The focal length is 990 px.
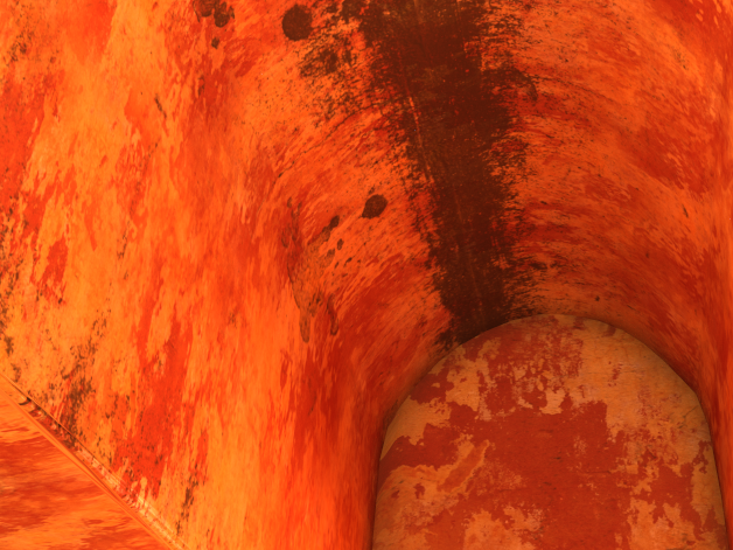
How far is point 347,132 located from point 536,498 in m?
2.42

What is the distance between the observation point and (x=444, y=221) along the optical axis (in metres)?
5.74

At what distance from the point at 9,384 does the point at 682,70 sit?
114 inches

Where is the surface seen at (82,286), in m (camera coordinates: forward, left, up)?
(3.06, 0.74, -0.04)

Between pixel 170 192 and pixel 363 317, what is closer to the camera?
pixel 170 192

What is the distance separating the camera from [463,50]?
16.2 feet

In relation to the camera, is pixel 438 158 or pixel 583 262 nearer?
pixel 438 158

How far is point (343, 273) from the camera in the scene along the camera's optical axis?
5.39m

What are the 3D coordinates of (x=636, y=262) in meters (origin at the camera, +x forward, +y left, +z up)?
(5.69, -1.53, 0.09)

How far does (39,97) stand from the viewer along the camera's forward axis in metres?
2.96

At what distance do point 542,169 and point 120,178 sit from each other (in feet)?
8.99

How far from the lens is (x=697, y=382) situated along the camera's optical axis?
19.2 feet

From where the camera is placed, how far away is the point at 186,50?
12.8 ft

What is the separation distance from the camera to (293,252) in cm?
488

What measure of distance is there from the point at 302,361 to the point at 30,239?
2.21 meters

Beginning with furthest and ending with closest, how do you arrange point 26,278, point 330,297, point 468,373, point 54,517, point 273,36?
1. point 468,373
2. point 330,297
3. point 273,36
4. point 54,517
5. point 26,278

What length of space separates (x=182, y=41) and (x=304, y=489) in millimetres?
2030

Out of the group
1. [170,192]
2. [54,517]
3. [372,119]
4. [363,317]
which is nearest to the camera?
[54,517]

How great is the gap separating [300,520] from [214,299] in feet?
4.13

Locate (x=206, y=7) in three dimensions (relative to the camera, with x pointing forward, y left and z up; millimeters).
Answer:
(4024, 561, 964)

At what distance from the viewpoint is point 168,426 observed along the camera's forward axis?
348 centimetres

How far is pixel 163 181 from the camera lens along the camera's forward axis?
3.66 meters

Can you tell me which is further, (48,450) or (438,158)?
(438,158)
